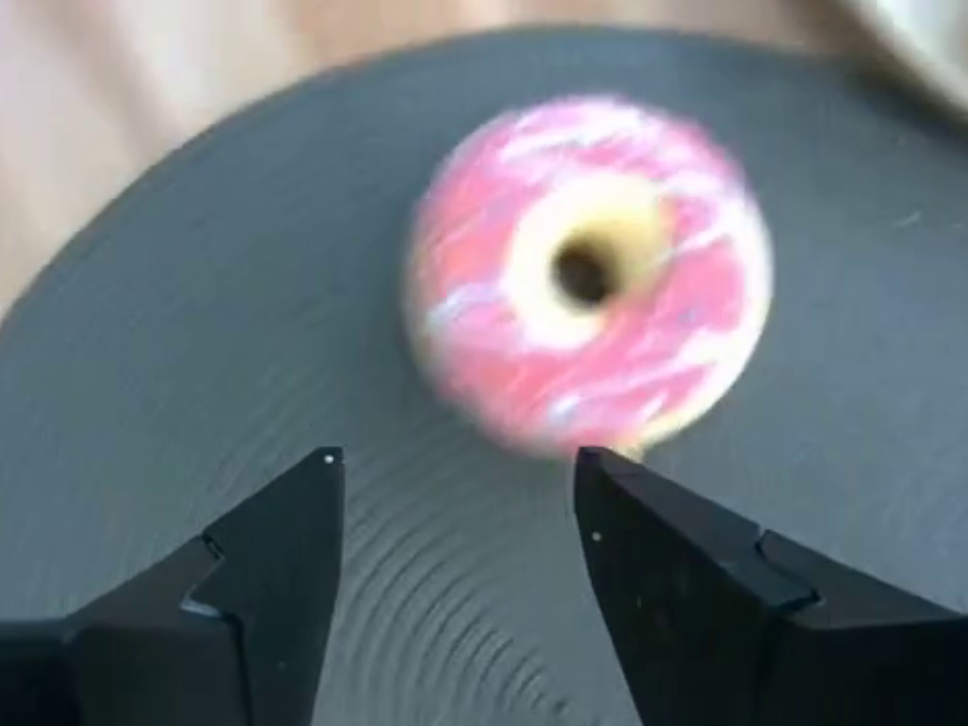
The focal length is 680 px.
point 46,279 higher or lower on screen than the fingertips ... Higher.
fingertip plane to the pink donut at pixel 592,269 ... 6.1 centimetres.
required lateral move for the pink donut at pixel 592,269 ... Right.
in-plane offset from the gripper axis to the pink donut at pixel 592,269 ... 3.2 centimetres to the right, then 2.1 centimetres up.
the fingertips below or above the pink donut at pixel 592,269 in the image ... Below.
